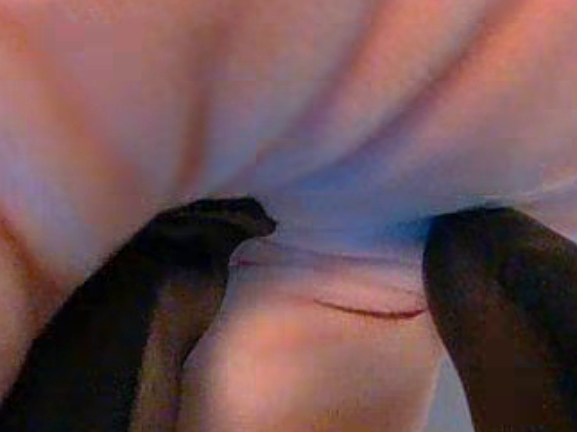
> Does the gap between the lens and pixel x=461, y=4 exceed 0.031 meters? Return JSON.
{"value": true}
